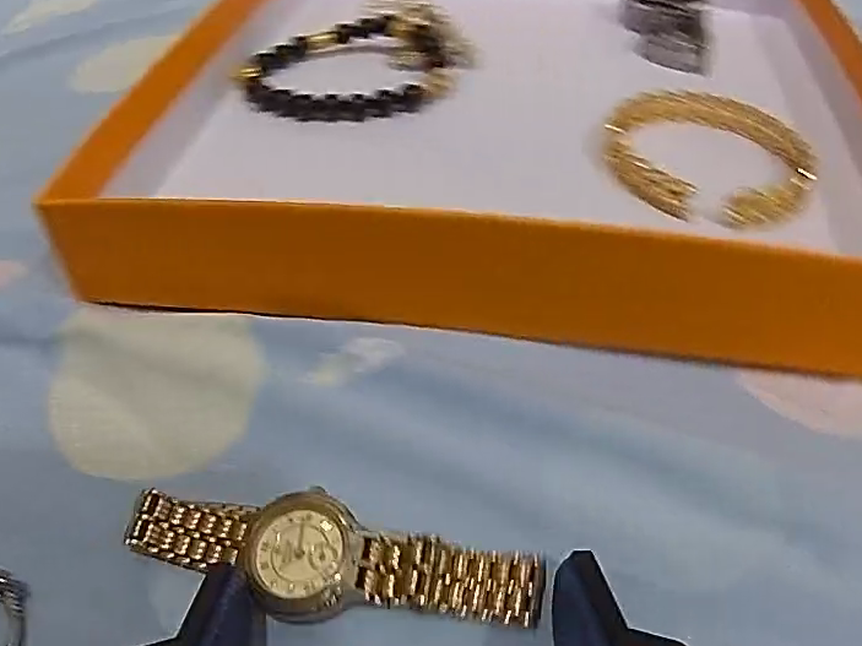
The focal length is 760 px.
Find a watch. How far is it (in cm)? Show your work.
Pixel: (304, 552)
Endpoints: (333, 614), (336, 499)
Apparent size = √((336 - 333)² + (614 - 499)²) = 115 px
Physical size ≈ 2.0 cm
Depth = focal length × physical size / apparent size = 760 × 2.0 / 115 = 13.2 cm
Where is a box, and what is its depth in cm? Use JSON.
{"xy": [467, 220], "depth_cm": 13.5}
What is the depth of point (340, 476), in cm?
14.1
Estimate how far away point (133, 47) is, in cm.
27.7
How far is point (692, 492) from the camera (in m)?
0.132
